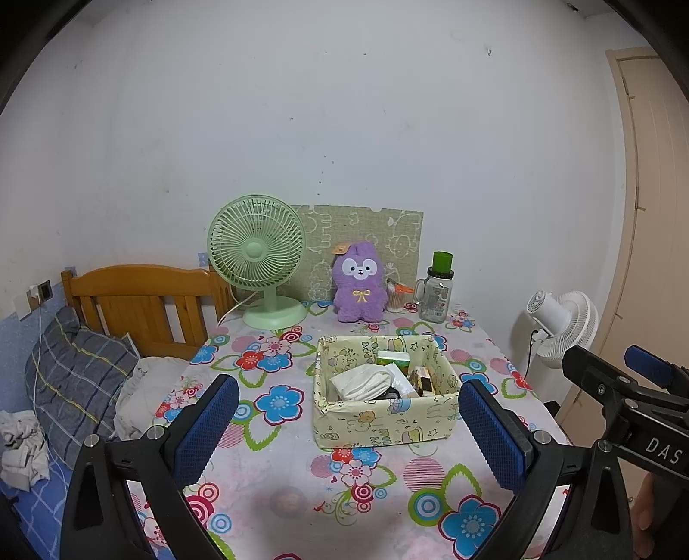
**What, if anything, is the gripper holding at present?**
The gripper is not holding anything.

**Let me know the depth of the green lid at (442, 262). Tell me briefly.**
Looks like 65.0 cm.

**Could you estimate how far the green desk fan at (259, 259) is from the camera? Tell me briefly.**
The green desk fan at (259, 259) sits about 52.8 cm away.

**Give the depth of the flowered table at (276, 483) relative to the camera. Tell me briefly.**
27.5 cm or so.

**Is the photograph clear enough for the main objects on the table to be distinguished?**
Yes, the main objects on the table are clear enough to be distinguished.

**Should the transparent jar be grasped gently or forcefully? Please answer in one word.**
Gently

